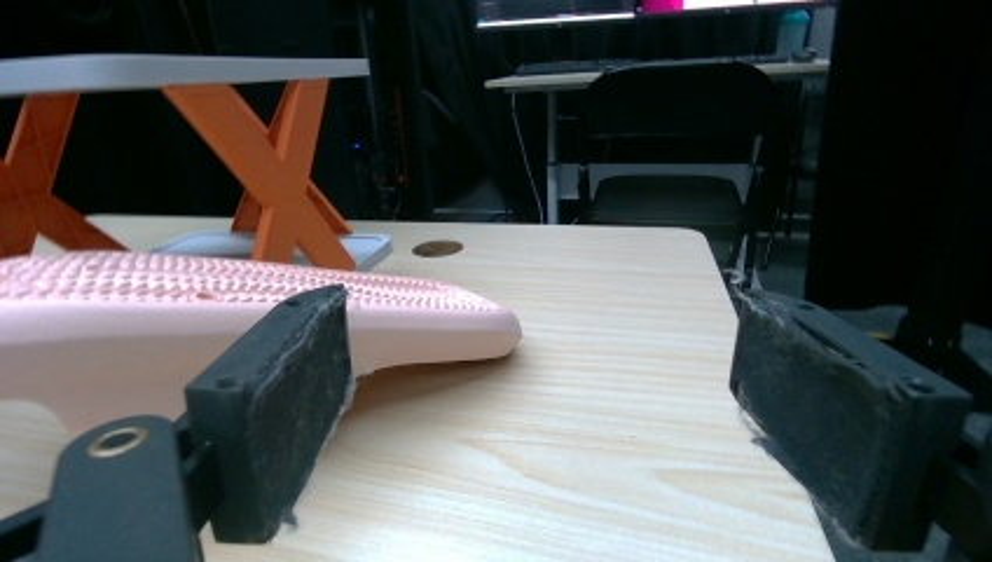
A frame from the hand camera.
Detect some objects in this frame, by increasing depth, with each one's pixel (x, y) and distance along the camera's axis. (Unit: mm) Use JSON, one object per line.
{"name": "white desk", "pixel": [614, 429], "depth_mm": 240}
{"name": "white desk", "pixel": [548, 85], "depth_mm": 1544}
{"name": "black keyboard", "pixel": [595, 64], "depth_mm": 1690}
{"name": "teal bottle", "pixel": [794, 26], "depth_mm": 1701}

